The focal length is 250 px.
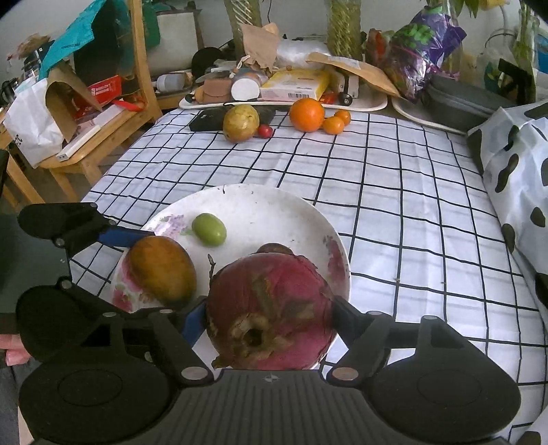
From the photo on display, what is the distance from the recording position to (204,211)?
25.5cm

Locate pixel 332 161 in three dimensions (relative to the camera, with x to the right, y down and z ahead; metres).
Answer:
(0.076, -0.096, 0.307)

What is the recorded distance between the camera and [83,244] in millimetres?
159

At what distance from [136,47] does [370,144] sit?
33.34 inches

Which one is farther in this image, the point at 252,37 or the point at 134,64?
the point at 134,64

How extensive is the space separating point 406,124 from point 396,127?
0.025 metres

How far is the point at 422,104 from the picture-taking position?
13.99 inches

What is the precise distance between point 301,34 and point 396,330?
3.675 ft

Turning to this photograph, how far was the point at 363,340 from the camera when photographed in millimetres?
73

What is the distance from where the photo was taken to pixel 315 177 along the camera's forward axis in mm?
294

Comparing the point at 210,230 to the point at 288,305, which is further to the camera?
the point at 210,230

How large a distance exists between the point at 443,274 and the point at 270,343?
0.596ft

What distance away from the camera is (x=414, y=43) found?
295 millimetres

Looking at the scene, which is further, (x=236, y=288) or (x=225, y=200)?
(x=225, y=200)

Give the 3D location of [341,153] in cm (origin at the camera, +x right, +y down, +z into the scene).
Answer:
(9.2, -11.2, 31.7)

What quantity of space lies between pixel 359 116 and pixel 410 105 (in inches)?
4.48

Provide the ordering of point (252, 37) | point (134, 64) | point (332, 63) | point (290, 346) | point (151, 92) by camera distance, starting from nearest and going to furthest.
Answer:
point (290, 346)
point (332, 63)
point (252, 37)
point (134, 64)
point (151, 92)

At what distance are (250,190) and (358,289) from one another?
13.7cm

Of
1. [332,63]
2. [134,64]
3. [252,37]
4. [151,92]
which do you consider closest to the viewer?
[332,63]

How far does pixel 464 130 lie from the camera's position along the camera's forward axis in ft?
0.968

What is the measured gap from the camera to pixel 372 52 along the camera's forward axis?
61.7 cm

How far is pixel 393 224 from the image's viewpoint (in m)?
0.236

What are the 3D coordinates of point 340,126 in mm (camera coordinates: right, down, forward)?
(100, -162, 336)
